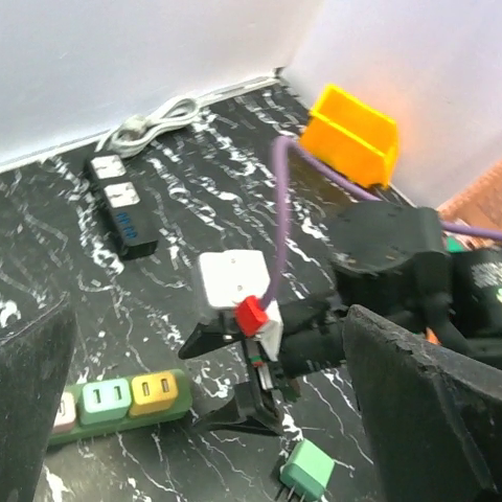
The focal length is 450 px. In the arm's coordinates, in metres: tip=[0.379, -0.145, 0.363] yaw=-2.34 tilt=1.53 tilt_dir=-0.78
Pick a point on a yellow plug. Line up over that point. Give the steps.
Yellow plug: pixel (154, 386)
Spot straight below the gripper: (91, 491)
Gap right in the image ~ 0.036 m
Gap up in the image ~ 0.075 m
Image right, in the arm's axes = (cos(yaw), sin(yaw)) = (cos(-2.34), sin(-2.34)) = (-0.696, -0.718)
Image up, in the arm's axes = (-sin(yaw), cos(yaw)) = (0.718, -0.696)
Move = gap right * image right + gap up * image up = 0.036 * (-0.696, -0.718) + 0.075 * (0.718, -0.696) = (0.029, -0.078) m
Target = tip + move = (0.379, -0.145) + (0.029, -0.078) = (0.408, -0.223) m
Length of the move = sqrt(0.029**2 + (-0.078)**2) = 0.083 m
Already lined up (within 0.02 m)? 0.083 >= 0.02, so no
